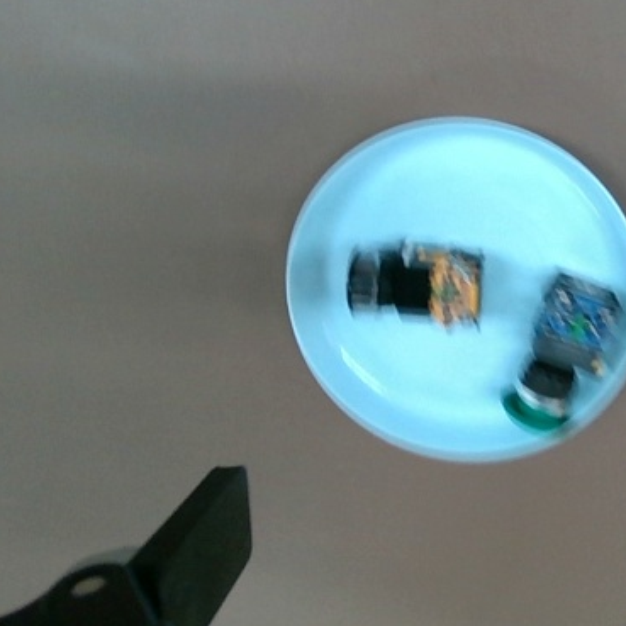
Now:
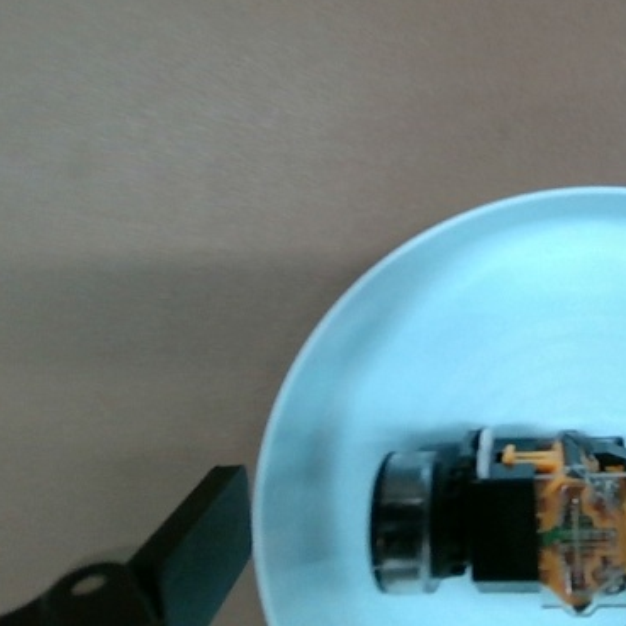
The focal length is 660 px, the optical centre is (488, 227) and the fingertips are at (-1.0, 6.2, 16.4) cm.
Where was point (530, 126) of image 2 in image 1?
[449, 76]
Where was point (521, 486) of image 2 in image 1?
[426, 271]
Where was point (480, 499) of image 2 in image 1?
[404, 275]
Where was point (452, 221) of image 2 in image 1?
[397, 130]
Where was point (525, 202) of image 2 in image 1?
[438, 124]
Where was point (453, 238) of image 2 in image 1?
[398, 138]
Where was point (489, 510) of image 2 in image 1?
[408, 280]
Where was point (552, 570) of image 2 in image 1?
[436, 310]
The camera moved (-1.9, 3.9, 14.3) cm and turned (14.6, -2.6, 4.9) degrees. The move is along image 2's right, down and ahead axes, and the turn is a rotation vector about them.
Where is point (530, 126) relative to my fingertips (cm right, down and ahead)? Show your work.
Same point in image 1: (449, 76)
Lens distortion: small
Corrected for the turn = (449, 76) rotated by (-14.6, 2.6, -4.9) degrees = (474, 249)
Shift in y = 249 − 126 = 123 px
Pixels from centre = 249 − 227 = 22 px
Depth = (focal length × move down − pixels from centre × move ahead) / shift = (660 × 3.9 − 22 × 14.3) / 123 = (2574 − 314.6) / 123 = 2259.4 / 123 = 18.4 cm
Right of the camera = (x − centre x) × depth / focal length = (530 − 488) × 18.4 / 660 = 1.2 cm
Down from the camera = (y − centre y) × depth / focal length = (126 − 227) × 18.4 / 660 = -2.8 cm
Offset = (right, down, depth) − fingertips = (1.2, -2.8, 18.4) − (-1.0, 6.2, 16.4) = (2.2, -9.0, 2.0) cm
If I closed now, would that point be between the fingertips? no
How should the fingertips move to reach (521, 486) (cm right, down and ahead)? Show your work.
Same point in image 1: (426, 271)
Lens distortion: small
Corrected for the turn = (426, 271) rotated by (-14.6, 2.6, -4.9) degrees = (465, 450)
Shift in x = 465 − 521 = -56 px
Pixels from centre = 465 − 488 = -23 px
Depth = (focal length × move right − pixels from centre × move ahead) / shift = (660 × (-1.9) − (-23) × 14.3) / (-56) = (-1254 − (-328.9)) / (-56) = -925.1 / (-56) = 16.5 cm
Right of the camera = (x − centre x) × depth / focal length = (521 − 488) × 16.5 / 660 = 0.8 cm
Down from the camera = (y − centre y) × depth / focal length = (486 − 227) × 16.5 / 660 = 6.5 cm
Offset = (right, down, depth) − fingertips = (0.8, 6.5, 16.5) − (-1.0, 6.2, 16.4) = (1.8, 0.3, 0.1) cm
If I closed now, would that point be between the fingertips? yes
